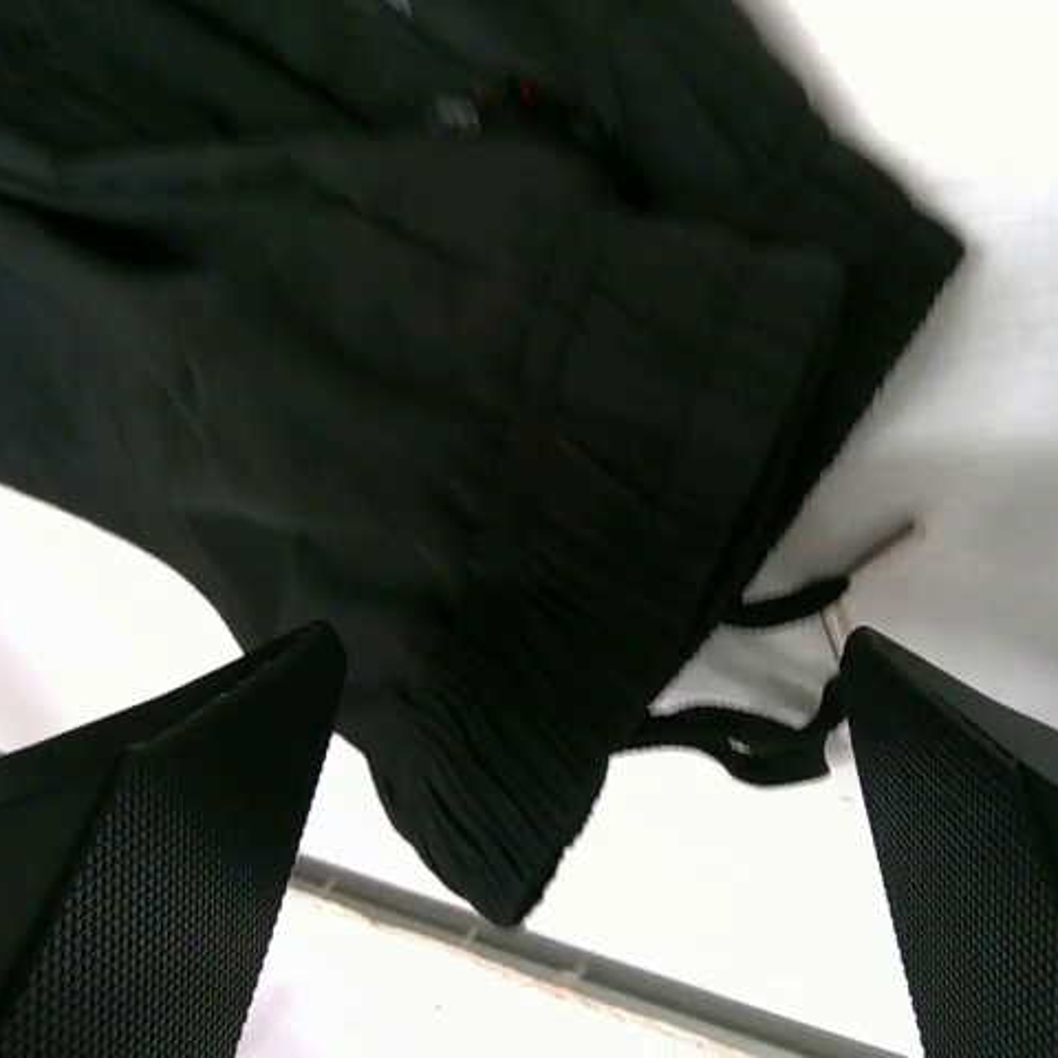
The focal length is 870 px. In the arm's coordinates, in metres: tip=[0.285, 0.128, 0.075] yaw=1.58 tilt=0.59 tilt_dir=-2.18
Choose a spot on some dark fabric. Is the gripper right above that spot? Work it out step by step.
Dark fabric: at (481, 386)
Going straight down, the gripper lands at: (635, 589)
Error right in the image ≈ -0.037 m
Error up in the image ≈ 0.030 m
Image right, in the arm's axes = (cos(yaw), sin(yaw)) = (cos(1.58), sin(1.58)) = (-0.009, 1.000)
Image up, in the arm's axes = (-sin(yaw), cos(yaw)) = (-1.000, -0.009)
Move = error right * image right + error up * image up = -0.037 * (-0.009, 1.000) + 0.030 * (-1.000, -0.009) = (-0.030, -0.037) m
New position = tip + move = (0.285, 0.128) + (-0.030, -0.037) = (0.255, 0.091) m
Distance to move = sqrt((-0.030)^2 + (-0.037)^2) = 0.048 m
Lined up (within 0.02 m)? 0.048 >= 0.02, so no
